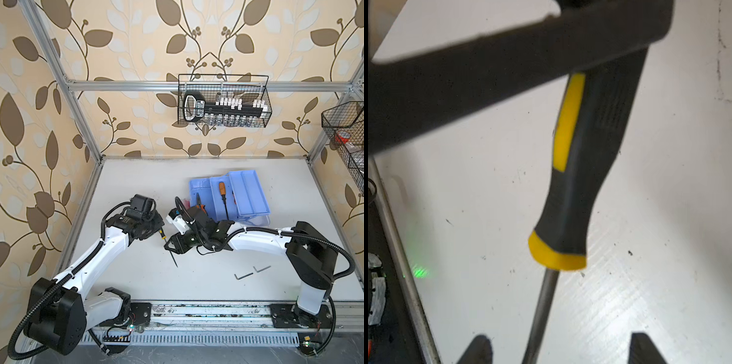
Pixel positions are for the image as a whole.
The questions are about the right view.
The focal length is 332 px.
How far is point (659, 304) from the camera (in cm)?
17.2
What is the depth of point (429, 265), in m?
0.276
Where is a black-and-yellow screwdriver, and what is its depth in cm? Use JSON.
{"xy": [581, 163], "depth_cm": 7.4}
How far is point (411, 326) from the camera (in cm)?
27.0
